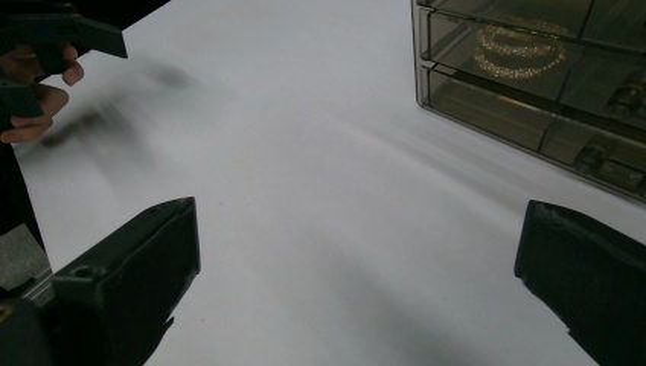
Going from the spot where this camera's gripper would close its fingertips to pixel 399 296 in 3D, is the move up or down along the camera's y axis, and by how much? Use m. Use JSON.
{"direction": "down", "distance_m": 0.049}

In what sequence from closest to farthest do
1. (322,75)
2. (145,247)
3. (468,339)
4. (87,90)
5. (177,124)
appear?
1. (145,247)
2. (468,339)
3. (322,75)
4. (177,124)
5. (87,90)

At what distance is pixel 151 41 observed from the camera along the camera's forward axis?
1.416 feet

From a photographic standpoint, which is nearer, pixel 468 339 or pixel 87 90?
pixel 468 339

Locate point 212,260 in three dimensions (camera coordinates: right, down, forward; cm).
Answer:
(-6.8, 4.8, 20.6)

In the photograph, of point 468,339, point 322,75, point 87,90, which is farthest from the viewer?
point 87,90

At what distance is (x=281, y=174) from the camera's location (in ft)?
0.756

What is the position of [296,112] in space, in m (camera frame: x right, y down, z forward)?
(-0.021, -0.056, 0.263)

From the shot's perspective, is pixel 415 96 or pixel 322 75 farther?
pixel 322 75

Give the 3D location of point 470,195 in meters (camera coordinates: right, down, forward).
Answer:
(0.081, 0.007, 0.181)

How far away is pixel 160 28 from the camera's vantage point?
1.478 feet

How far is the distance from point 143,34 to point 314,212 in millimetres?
416

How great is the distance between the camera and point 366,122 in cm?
23.5

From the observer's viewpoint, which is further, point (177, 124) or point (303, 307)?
point (177, 124)

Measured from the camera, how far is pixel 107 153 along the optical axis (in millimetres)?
309

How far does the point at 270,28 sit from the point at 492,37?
0.865 ft

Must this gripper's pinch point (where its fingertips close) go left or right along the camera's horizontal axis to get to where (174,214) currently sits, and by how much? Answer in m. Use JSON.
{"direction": "left", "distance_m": 0.043}

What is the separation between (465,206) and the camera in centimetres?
17.8

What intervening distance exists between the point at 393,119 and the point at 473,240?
0.099m

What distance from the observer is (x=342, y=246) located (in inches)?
7.33

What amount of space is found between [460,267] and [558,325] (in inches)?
1.70

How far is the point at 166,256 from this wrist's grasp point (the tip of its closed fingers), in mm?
59

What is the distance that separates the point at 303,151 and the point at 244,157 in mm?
48

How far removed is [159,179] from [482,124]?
9.42 inches

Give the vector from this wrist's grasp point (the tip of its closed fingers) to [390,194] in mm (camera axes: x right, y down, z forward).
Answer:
(32, 0, 84)

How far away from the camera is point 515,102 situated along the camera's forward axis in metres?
0.169

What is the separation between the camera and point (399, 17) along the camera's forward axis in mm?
299
